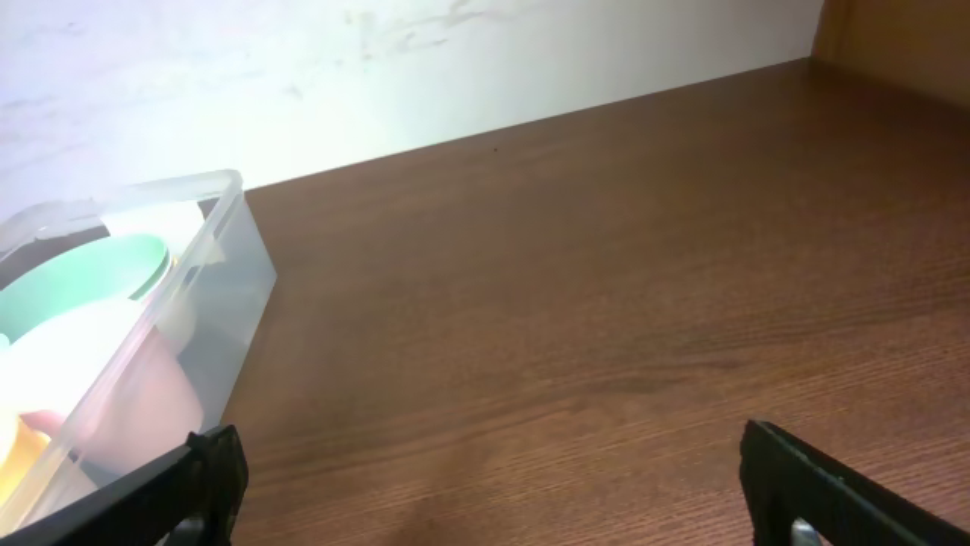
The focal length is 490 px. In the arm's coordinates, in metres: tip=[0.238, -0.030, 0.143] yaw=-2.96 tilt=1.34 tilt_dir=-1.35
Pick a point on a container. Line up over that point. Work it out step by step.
Container: at (170, 340)
Where the gripper would land: below the picture
Gap right in the picture ≈ -0.190 m
Gap up in the picture ≈ 0.135 m
Picture right, in the arm's axes = (cos(yaw), sin(yaw)) = (cos(-2.96), sin(-2.96)) = (-0.984, -0.181)
Picture up, in the arm's axes = (-sin(yaw), cos(yaw)) = (0.181, -0.984)
Move = gap right × picture right + gap up × picture up = -0.190 × (-0.984, -0.181) + 0.135 × (0.181, -0.984) = (0.211, -0.098) m
Target = tip + move = (0.238, -0.030) + (0.211, -0.098) = (0.449, -0.128) m
Length of the move = √(0.211² + (-0.098)²) = 0.233 m
Lined up before the move (within 0.02 m)? 0.233 ≥ 0.02, so no
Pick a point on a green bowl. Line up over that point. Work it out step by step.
Green bowl: at (115, 266)
Where the gripper would land: below the picture
Gap right in the picture ≈ -0.309 m
Gap up in the picture ≈ 0.249 m
Picture right, in the arm's axes = (cos(yaw), sin(yaw)) = (cos(-2.96), sin(-2.96)) = (-0.984, -0.181)
Picture up, in the arm's axes = (-sin(yaw), cos(yaw)) = (0.181, -0.984)
Move = gap right × picture right + gap up × picture up = -0.309 × (-0.984, -0.181) + 0.249 × (0.181, -0.984) = (0.349, -0.189) m
Target = tip + move = (0.238, -0.030) + (0.349, -0.189) = (0.587, -0.219) m
Length of the move = √(0.349² + (-0.189)²) = 0.397 m
Lined up before the move (within 0.02 m)? 0.397 ≥ 0.02, so no
